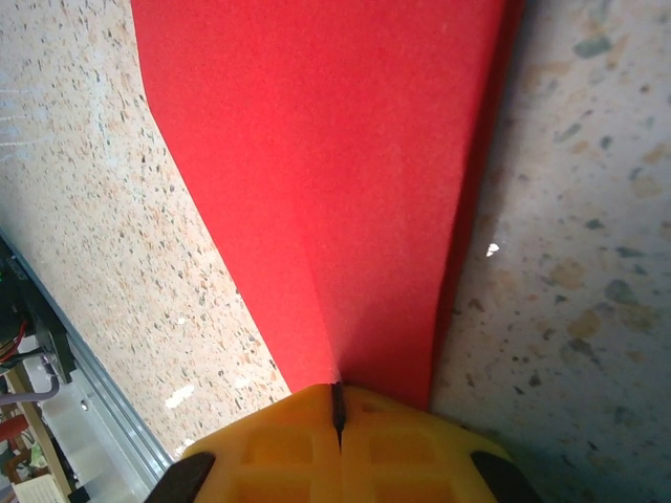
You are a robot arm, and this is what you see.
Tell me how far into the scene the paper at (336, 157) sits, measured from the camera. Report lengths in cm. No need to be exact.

around 7 centimeters

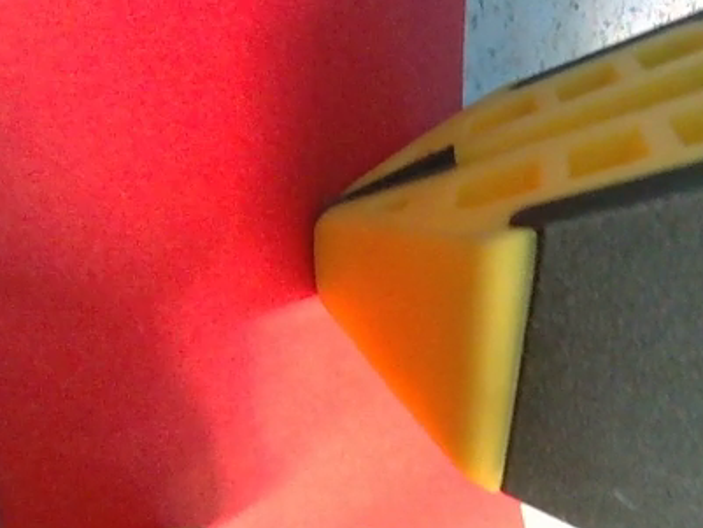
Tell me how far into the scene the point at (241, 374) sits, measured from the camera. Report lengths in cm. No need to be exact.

around 9 centimeters

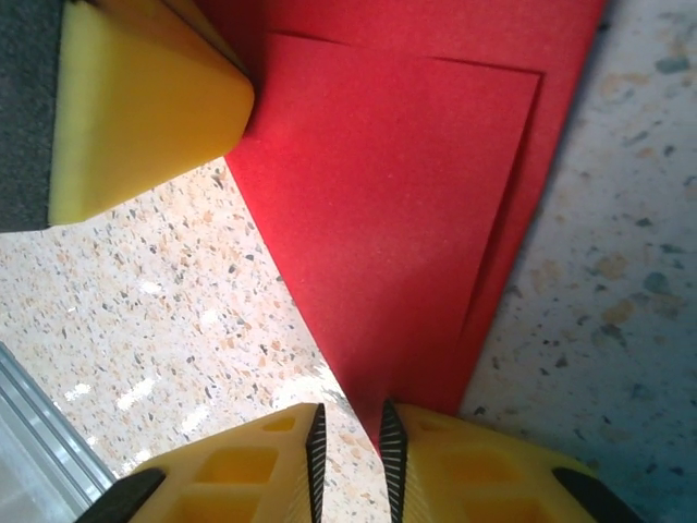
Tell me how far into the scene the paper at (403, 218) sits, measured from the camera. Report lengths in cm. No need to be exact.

around 8 centimeters

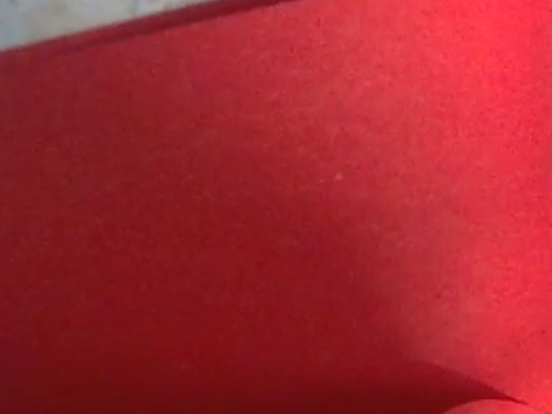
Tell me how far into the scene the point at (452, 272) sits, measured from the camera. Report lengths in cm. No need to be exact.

around 8 centimeters

